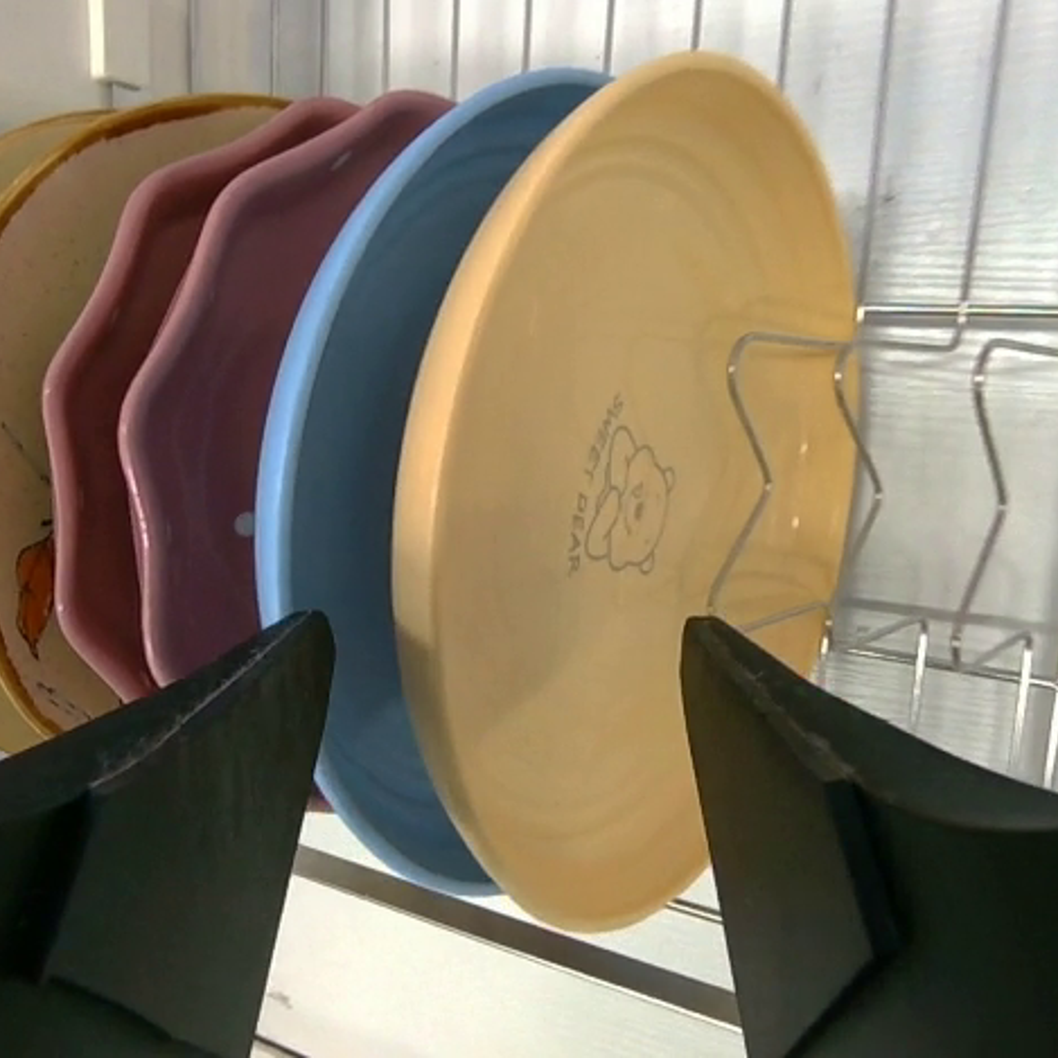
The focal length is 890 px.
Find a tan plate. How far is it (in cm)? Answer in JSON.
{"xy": [578, 488], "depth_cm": 18.5}
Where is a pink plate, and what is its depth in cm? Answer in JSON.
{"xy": [192, 416], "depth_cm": 18.3}
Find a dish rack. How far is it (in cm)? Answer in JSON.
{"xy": [1045, 145], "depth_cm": 26.4}
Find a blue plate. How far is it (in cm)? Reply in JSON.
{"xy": [373, 301], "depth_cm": 15.4}
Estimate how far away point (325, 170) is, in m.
0.197
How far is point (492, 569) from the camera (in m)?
0.166
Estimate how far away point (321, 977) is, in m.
0.440
